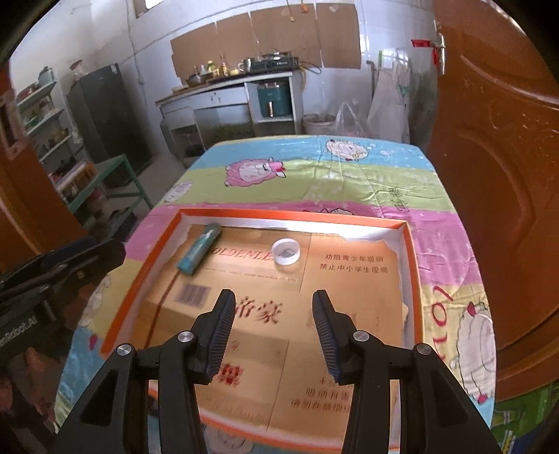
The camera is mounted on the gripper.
Query: Need depth of point (386, 299) from the camera.
A. 88 mm B. 185 mm
Result: B
Query: Need depth of point (423, 172) from the camera.
A. 331 mm B. 206 mm C. 128 mm D. 79 mm
Result: A
Query: Need depth of point (447, 245) from the camera.
A. 813 mm B. 1573 mm C. 420 mm D. 217 mm
Result: D
